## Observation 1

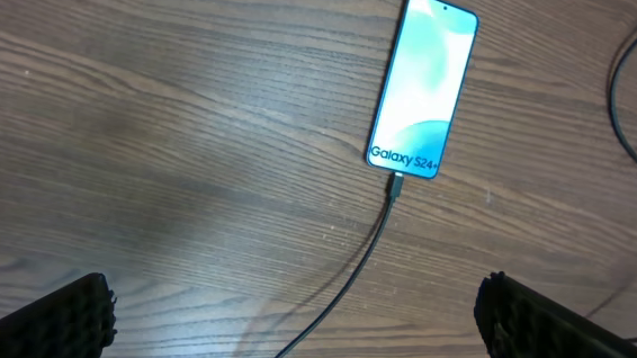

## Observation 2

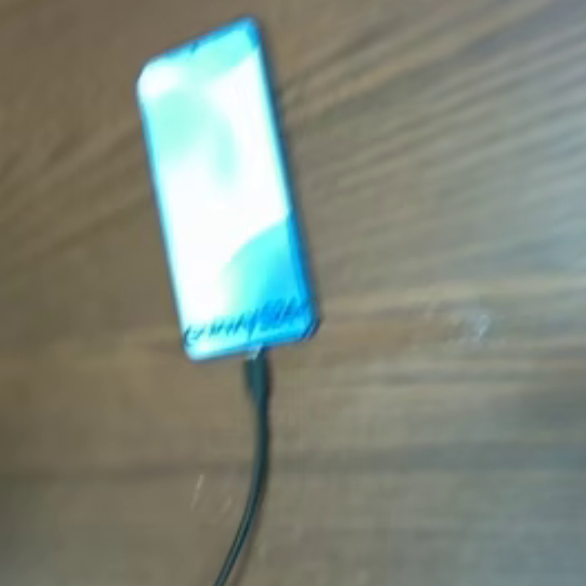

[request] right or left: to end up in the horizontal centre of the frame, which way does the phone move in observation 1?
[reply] left
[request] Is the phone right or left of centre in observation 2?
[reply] left
